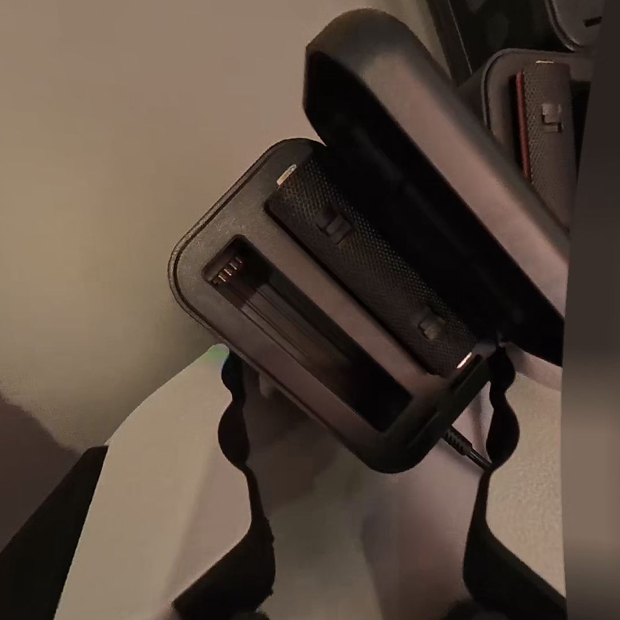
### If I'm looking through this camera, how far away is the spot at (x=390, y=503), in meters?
0.158 meters or so.

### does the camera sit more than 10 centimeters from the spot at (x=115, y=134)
yes

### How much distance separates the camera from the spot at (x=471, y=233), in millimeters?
85 millimeters or so.

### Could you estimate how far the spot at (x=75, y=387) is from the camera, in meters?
Maybe 0.142 meters.

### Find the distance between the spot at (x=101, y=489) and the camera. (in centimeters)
That's 8.1 centimeters.

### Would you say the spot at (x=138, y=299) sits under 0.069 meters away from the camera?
no

